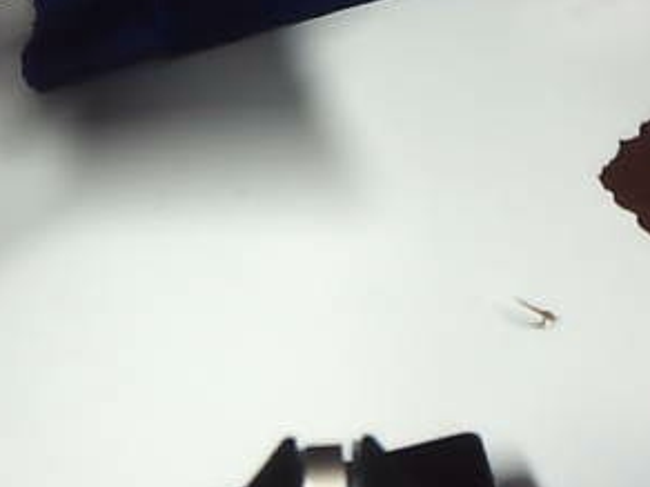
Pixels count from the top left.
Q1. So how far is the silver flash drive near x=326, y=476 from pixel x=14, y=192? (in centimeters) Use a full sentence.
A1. Going straight from the silver flash drive near x=326, y=476 to pixel x=14, y=192 covers 22.8 cm.

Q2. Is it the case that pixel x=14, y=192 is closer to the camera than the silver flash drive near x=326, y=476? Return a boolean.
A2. false

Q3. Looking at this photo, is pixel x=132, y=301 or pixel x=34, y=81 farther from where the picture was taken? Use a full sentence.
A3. Of pixel x=132, y=301 and pixel x=34, y=81, the one farther from the camera is pixel x=34, y=81.

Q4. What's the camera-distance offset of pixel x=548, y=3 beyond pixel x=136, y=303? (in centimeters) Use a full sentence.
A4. The depth offset of pixel x=548, y=3 relative to pixel x=136, y=303 is 7.1 cm.

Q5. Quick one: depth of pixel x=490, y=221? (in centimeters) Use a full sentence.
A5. In this image, the depth of pixel x=490, y=221 is roughly 23.6 cm.

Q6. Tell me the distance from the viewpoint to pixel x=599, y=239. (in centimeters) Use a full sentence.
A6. The estimated depth of pixel x=599, y=239 from the camera is 22.2 cm.

